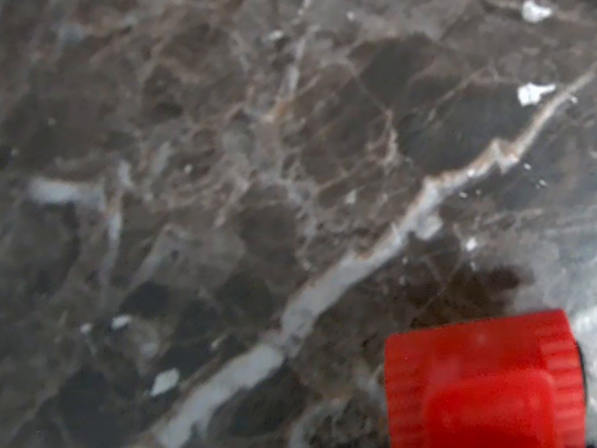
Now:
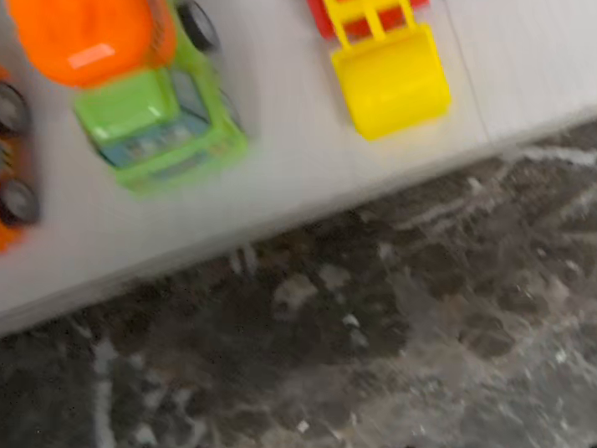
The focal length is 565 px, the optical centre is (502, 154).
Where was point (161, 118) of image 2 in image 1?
out of view
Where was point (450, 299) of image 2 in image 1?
out of view
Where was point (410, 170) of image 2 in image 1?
out of view
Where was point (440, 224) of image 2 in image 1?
out of view
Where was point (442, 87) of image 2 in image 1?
out of view
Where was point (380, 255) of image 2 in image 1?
out of view
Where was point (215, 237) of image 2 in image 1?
out of view
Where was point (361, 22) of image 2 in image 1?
out of view
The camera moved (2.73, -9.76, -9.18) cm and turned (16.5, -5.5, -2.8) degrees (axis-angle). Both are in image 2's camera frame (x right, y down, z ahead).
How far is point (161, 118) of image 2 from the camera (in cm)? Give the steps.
Match in image 1: out of view, so can't triangulate
Estimated depth ≈ 12.0 cm
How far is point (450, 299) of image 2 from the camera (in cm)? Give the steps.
Match in image 1: out of view, so can't triangulate
Estimated depth ≈ 20.3 cm
